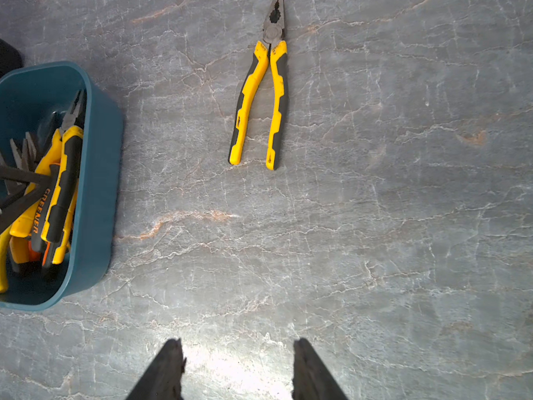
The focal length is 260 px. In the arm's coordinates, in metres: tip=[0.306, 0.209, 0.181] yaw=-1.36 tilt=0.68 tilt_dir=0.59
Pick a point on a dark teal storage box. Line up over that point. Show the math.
Dark teal storage box: pixel (34, 91)
Where the gripper would land: (284, 291)
Offset right in the image: about -0.296 m
Offset up in the image: about 0.215 m
Image right, in the arm's axes = (cos(yaw), sin(yaw)) = (cos(-1.36), sin(-1.36)) = (0.209, -0.978)
Image up, in the arm's axes = (-sin(yaw), cos(yaw)) = (0.978, 0.209)
Move = offset right * image right + offset up * image up = -0.296 * (0.209, -0.978) + 0.215 * (0.978, 0.209) = (0.148, 0.334) m
Target = tip + move = (0.306, 0.209) + (0.148, 0.334) = (0.454, 0.543) m
Length of the move = sqrt(0.148^2 + 0.334^2) = 0.365 m
Lined up before the move (within 0.02 m)? 0.365 >= 0.02, so no
